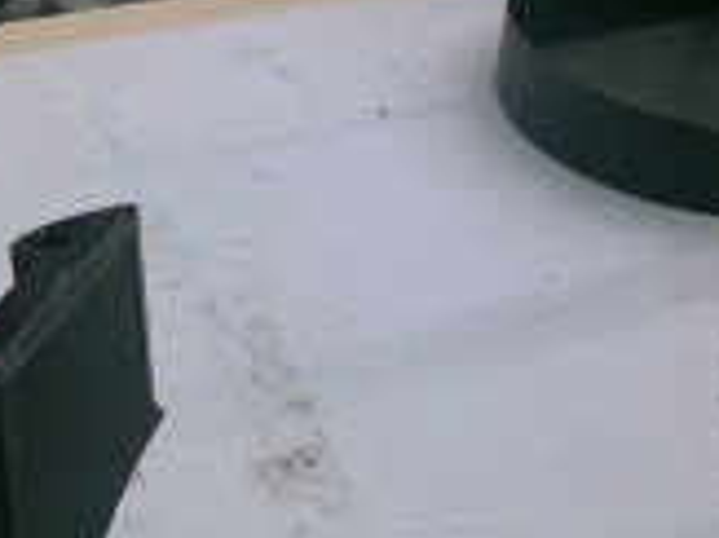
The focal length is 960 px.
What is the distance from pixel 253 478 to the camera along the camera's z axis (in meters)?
0.212

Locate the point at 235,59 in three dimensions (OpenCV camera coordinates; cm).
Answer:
(-4.7, -8.0, 36.8)

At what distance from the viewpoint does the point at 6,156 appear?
31.1cm

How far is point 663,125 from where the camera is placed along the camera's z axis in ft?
0.928

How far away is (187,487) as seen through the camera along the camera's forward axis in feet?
0.687

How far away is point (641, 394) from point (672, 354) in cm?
1.8

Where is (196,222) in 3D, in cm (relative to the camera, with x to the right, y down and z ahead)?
(-4.8, -1.4, 28.5)

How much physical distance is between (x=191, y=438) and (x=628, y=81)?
229 mm

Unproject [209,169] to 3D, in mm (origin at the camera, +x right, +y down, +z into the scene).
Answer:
(-48, -32, 308)

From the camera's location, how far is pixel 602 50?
38.1cm

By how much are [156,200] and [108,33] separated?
0.122 meters

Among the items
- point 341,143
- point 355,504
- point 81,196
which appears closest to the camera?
point 355,504

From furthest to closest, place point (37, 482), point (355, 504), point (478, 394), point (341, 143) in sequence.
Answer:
1. point (341, 143)
2. point (478, 394)
3. point (355, 504)
4. point (37, 482)

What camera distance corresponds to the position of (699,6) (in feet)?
1.366

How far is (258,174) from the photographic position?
306 mm

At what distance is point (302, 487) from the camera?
210mm

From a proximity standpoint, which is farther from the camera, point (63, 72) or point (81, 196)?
point (63, 72)

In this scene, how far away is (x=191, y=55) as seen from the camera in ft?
1.217

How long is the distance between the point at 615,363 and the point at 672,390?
0.015m

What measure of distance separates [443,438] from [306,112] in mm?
155

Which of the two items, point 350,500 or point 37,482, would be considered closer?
point 37,482

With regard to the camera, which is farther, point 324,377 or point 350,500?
point 324,377
